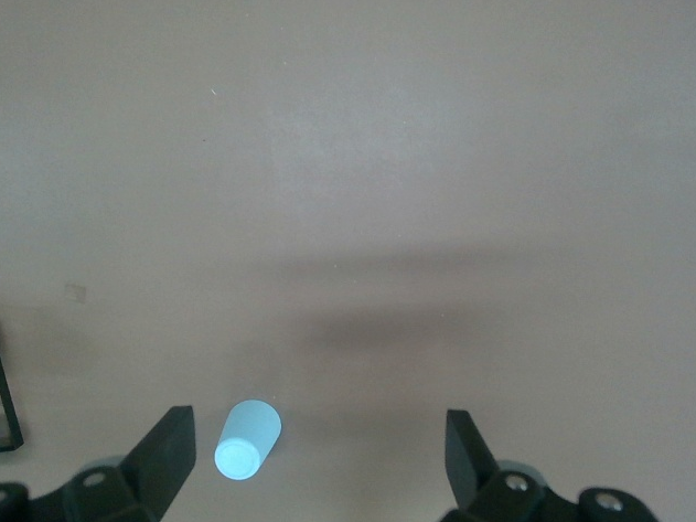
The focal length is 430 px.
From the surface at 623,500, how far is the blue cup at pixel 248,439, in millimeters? 481 mm
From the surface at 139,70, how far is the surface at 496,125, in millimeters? 444 mm
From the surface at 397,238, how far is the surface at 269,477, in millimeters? 387 mm
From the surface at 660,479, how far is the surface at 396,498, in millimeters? 370 mm
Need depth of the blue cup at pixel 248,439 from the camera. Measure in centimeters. 50.9 cm
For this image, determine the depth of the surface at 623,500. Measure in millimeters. 92 mm
